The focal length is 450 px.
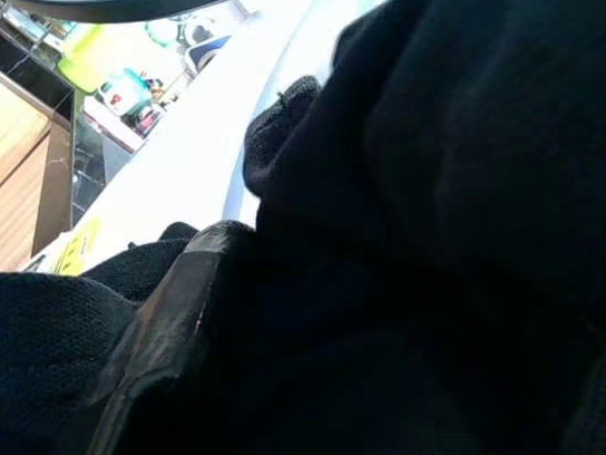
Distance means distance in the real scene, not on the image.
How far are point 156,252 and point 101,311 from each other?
4.0cm

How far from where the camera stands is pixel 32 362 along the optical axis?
0.069 m

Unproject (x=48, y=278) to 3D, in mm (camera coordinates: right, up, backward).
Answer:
(-41, -8, -72)

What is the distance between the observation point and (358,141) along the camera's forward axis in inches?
2.79

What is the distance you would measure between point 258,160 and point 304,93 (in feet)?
0.058

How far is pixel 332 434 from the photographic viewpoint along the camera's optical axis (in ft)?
0.240

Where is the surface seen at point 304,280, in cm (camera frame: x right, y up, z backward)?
(0.0, -1.0, -8.4)

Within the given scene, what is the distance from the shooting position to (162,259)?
11.2 centimetres

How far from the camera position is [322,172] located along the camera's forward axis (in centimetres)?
7.4

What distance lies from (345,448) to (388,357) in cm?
1.6

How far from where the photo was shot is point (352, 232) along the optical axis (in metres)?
0.075

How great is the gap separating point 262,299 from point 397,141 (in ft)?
0.128

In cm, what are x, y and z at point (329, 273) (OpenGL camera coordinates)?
(0.5, -0.8, -8.3)

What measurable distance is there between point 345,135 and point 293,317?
34 mm

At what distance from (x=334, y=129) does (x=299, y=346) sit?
38 mm

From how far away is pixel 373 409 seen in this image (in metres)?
0.074

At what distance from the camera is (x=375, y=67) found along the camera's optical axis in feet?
0.220

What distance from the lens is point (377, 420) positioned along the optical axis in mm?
73
